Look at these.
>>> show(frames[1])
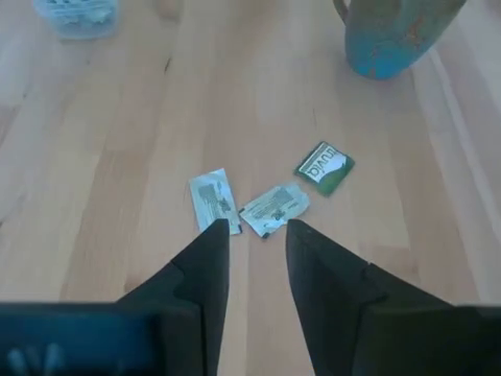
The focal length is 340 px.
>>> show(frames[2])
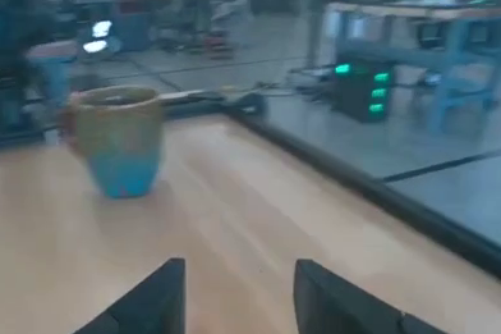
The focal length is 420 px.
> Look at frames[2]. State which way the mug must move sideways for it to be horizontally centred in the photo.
right
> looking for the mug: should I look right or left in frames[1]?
right
